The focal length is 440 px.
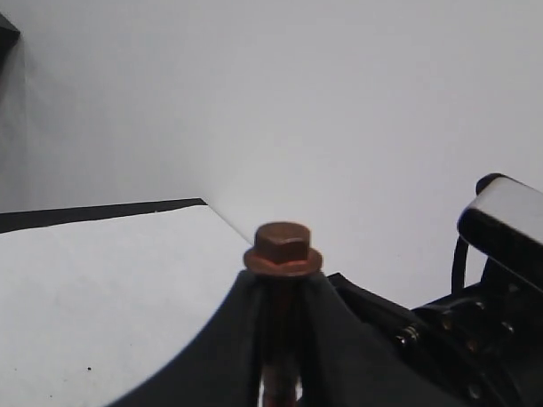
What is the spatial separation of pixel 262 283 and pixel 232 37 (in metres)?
0.844

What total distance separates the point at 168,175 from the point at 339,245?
435mm

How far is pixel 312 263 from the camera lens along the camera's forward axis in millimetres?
107

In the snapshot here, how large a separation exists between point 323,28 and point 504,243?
68.2 centimetres

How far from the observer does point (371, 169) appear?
762mm

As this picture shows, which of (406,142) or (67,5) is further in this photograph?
(67,5)

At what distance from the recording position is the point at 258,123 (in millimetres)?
868

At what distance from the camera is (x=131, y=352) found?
52.8 cm

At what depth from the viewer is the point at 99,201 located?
3.720 ft

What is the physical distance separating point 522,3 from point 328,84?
0.311 metres

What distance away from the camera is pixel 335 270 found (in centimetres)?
82.9

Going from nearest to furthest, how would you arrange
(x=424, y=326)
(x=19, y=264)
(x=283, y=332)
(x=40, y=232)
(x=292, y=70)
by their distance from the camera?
(x=283, y=332) < (x=424, y=326) < (x=19, y=264) < (x=40, y=232) < (x=292, y=70)

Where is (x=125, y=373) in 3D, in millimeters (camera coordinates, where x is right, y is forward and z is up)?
(-161, 500, -188)

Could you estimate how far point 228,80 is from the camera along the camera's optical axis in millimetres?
888

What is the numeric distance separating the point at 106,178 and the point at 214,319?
1.103 meters

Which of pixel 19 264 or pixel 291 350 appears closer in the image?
pixel 291 350

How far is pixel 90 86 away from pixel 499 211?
1115mm

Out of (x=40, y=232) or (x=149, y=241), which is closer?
(x=40, y=232)

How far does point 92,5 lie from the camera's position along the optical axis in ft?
3.466

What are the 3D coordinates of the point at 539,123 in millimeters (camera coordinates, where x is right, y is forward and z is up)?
(381, 623, 115)

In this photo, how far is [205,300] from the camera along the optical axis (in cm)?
68.2

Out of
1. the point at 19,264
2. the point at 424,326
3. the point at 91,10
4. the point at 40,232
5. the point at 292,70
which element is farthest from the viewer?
the point at 91,10

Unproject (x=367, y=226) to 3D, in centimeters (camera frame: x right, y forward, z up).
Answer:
(17.1, 78.2, -4.0)
